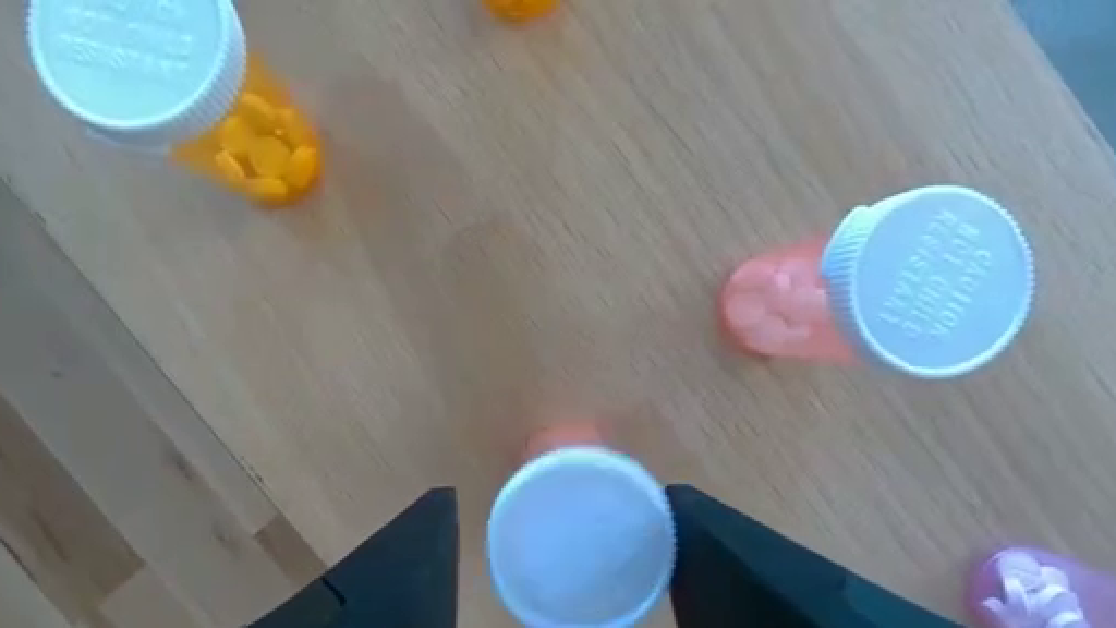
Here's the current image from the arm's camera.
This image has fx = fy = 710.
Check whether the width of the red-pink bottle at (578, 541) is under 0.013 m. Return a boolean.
False
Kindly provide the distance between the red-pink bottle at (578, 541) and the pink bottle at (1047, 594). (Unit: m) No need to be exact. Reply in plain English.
Straight line: 0.13 m.
